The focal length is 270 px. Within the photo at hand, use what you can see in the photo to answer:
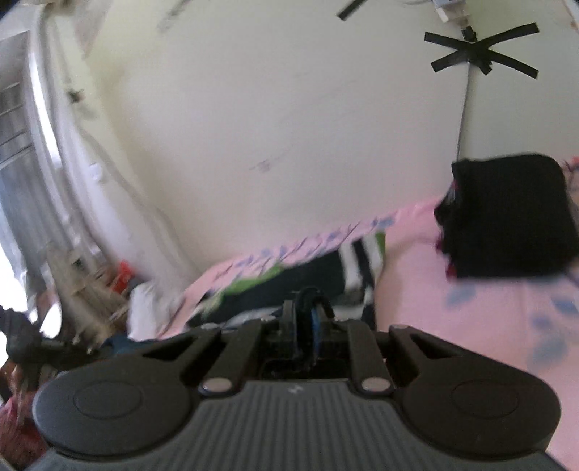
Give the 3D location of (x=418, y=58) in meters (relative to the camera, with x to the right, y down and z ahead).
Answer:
(0.200, -0.302, 0.339)

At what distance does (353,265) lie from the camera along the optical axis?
399 millimetres

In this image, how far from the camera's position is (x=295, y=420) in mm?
45

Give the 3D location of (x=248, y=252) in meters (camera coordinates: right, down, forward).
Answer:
(-0.150, 0.036, 0.809)

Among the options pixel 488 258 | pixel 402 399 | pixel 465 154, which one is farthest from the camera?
pixel 465 154

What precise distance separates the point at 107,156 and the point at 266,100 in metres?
0.731

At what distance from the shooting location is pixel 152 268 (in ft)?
2.996

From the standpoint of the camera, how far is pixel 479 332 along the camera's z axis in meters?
0.194

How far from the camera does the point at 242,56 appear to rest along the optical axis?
1.551 ft

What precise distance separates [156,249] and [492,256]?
1030mm

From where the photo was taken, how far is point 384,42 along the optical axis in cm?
34.8

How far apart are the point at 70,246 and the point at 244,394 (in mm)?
1816

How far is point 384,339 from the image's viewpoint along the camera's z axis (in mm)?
84

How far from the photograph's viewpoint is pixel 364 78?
0.403 meters

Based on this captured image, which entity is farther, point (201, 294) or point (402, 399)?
point (201, 294)

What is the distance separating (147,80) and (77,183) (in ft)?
2.193

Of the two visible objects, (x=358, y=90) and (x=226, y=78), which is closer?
(x=358, y=90)

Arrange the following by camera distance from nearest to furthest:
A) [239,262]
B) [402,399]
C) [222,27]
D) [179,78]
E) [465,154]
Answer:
[402,399] < [465,154] < [222,27] < [179,78] < [239,262]

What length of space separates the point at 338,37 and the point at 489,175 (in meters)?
0.351

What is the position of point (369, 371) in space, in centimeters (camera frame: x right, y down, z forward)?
(1.8, 3.3, 6.0)

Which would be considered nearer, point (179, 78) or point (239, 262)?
point (179, 78)

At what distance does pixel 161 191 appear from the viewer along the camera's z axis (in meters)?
0.862
